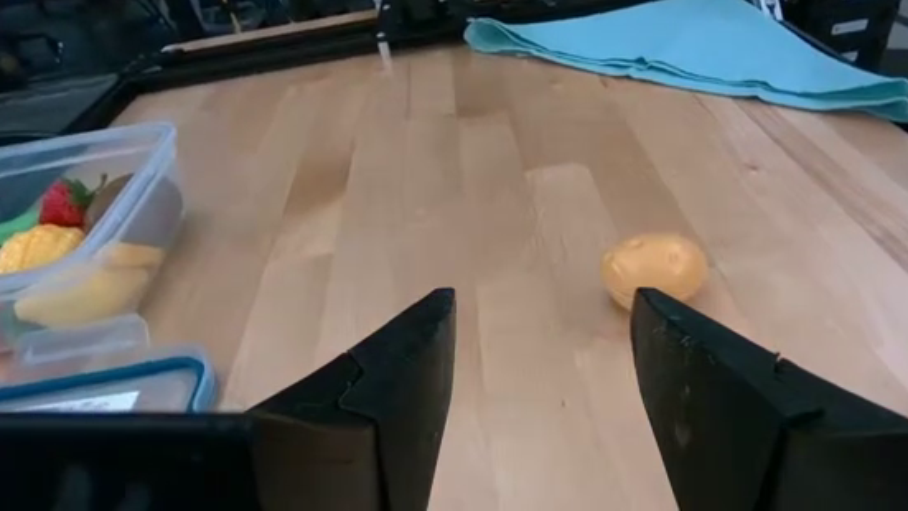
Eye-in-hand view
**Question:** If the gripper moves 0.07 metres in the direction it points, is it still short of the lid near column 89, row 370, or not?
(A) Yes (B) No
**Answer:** A

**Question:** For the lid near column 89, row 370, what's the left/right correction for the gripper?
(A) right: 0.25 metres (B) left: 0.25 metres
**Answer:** B

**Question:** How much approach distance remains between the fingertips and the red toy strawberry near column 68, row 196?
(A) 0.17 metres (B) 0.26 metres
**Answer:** B

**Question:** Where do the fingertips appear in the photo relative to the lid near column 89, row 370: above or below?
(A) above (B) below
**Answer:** A

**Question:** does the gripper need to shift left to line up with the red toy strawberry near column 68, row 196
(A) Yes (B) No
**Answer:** A

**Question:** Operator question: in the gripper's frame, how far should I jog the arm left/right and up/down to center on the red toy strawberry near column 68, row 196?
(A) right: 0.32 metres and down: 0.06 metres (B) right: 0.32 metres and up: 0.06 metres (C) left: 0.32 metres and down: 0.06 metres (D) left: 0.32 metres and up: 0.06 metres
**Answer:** C

